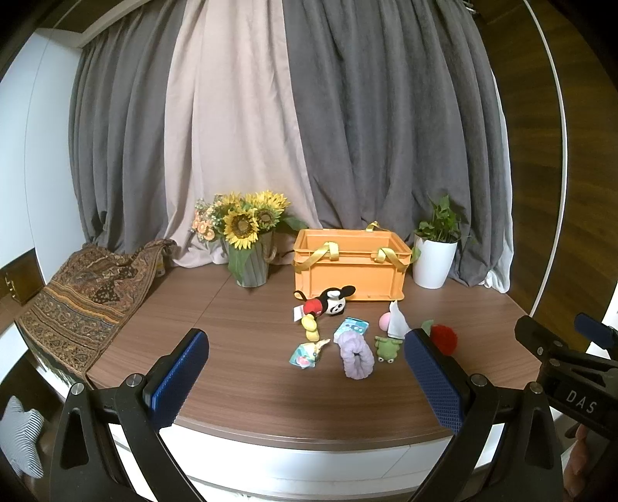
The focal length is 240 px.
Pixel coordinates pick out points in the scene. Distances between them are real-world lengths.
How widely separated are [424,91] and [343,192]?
1.413ft

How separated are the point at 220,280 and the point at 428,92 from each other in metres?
0.88

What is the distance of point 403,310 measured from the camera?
1.805ft

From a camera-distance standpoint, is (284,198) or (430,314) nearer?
(430,314)

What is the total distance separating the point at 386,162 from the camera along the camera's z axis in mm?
656

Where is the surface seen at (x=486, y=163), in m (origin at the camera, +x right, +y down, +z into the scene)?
(0.502, -0.276, 0.476)

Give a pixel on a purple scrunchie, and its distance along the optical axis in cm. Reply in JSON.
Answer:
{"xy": [357, 353], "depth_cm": 35.3}

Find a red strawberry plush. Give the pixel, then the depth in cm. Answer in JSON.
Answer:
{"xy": [444, 338], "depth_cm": 36.4}

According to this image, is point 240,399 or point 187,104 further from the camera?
point 187,104

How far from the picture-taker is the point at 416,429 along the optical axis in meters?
0.26

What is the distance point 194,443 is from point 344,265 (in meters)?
0.49

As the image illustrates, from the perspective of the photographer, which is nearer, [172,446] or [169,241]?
[172,446]

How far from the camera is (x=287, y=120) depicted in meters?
0.64

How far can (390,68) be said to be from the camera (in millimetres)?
477

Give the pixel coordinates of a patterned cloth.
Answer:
[85, 297]

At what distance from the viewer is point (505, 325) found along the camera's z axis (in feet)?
1.45

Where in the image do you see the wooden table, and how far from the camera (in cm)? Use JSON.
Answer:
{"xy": [240, 371], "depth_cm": 38.7}

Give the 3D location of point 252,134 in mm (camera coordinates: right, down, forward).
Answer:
(-160, -385, 628)

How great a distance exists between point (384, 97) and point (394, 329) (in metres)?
0.65

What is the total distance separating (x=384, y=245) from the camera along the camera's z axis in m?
0.68

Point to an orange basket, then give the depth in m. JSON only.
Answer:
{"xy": [350, 267], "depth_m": 0.559}

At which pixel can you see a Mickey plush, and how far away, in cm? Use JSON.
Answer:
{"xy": [328, 301], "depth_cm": 49.0}

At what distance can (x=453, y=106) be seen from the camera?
471 mm
